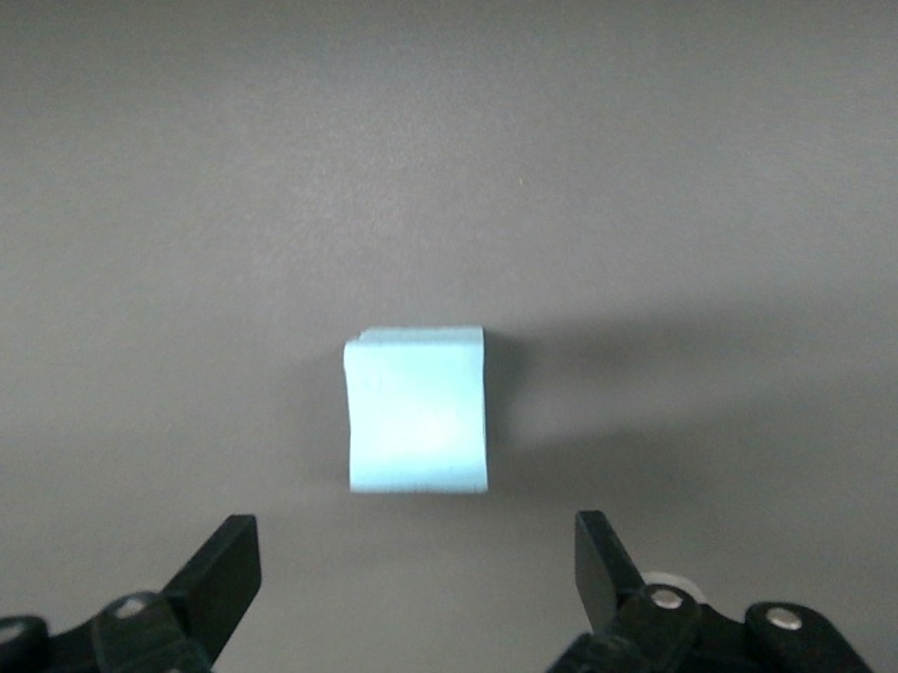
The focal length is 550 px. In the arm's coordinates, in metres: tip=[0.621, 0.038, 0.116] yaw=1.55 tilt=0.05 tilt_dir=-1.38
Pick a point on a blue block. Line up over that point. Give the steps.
Blue block: pixel (417, 411)
Spot straight below the gripper: (437, 473)
Offset right in the image ≈ -0.008 m
Offset up in the image ≈ 0.027 m
Image right, in the arm's axes = (cos(yaw), sin(yaw)) = (cos(1.55), sin(1.55)) = (0.021, 1.000)
Image up, in the arm's axes = (-sin(yaw), cos(yaw)) = (-1.000, 0.021)
Move = offset right · image right + offset up · image up = -0.008 · (0.021, 1.000) + 0.027 · (-1.000, 0.021) = (-0.027, -0.007) m
Target = tip + move = (0.621, 0.038) + (-0.027, -0.007) = (0.594, 0.031) m
Distance to move = √((-0.027)² + (-0.007)²) = 0.028 m
Lined up before moving (within 0.02 m)? 0.028 ≥ 0.02, so no
